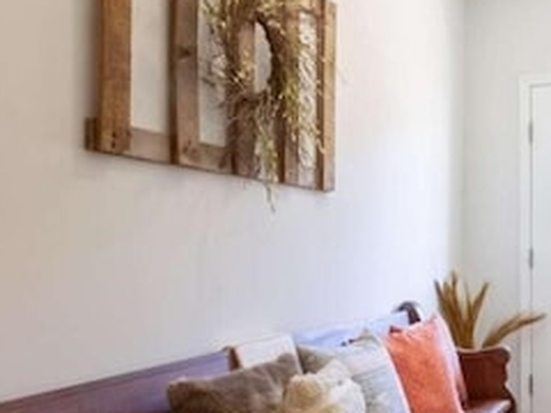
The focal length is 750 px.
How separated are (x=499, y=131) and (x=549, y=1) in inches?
30.6

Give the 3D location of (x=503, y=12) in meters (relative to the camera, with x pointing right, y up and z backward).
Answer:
(1.33, 1.12, -4.28)

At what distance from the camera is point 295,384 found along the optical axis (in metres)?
1.84

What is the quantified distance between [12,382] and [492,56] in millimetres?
3497

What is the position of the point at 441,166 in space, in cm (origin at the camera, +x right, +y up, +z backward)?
(92, 22, -402)

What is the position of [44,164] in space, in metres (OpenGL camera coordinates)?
(-0.49, 0.09, -1.67)

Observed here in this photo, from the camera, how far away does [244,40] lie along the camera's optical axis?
2.26 meters

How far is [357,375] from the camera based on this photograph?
229 cm

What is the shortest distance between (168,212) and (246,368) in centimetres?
48

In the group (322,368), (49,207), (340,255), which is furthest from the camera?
(340,255)

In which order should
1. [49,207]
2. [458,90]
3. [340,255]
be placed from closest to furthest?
[49,207] < [340,255] < [458,90]

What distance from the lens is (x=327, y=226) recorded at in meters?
2.81

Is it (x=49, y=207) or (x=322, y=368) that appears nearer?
(x=49, y=207)

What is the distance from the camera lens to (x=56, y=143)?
1.70m

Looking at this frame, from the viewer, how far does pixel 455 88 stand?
425 centimetres

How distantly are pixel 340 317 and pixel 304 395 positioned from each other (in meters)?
1.09

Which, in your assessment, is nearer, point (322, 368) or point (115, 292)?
point (115, 292)

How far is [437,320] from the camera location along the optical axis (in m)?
3.15

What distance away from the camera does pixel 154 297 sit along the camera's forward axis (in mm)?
1973

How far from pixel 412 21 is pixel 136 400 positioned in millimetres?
2517

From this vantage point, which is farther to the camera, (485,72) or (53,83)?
(485,72)

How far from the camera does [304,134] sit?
101 inches

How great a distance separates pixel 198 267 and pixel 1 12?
2.78 feet
